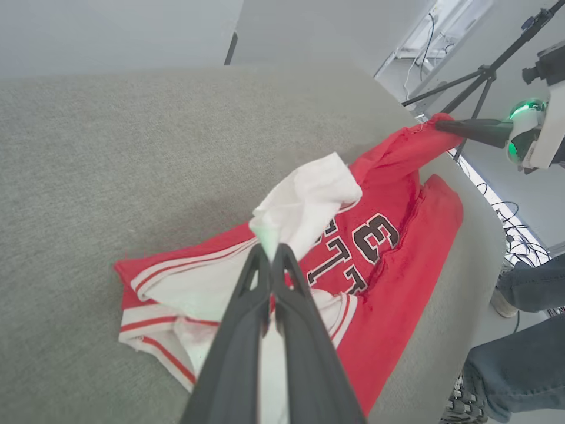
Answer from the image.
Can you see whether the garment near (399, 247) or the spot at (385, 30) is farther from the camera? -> The spot at (385, 30) is deeper.
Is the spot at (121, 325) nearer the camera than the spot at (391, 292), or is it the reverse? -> Should be the spot at (121, 325).
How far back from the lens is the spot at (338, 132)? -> 16.3 inches.
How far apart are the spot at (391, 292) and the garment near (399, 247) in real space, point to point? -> They're about 2.6 inches apart.
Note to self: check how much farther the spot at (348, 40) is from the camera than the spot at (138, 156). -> by 31.5 inches
